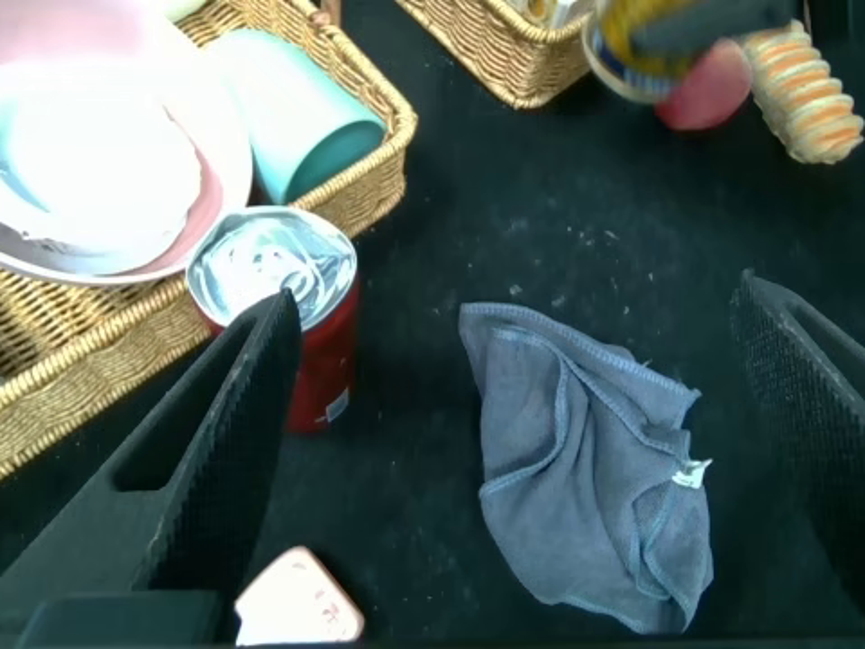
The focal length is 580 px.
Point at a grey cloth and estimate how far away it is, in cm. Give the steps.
Location: (593, 502)
Opposite edges: (486, 477), (687, 456)
Size in pixels = √((687 - 486)² + (477 - 456)²) = 202 px
Actual size ≈ 10.8 cm
Distance = focal length × actual size / size in pixels = 580 × 10.8 / 202 = 31.0 cm
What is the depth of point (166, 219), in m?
0.291
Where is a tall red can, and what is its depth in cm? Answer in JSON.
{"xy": [269, 249], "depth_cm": 20.7}
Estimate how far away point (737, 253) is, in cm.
42.8
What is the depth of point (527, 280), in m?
0.387
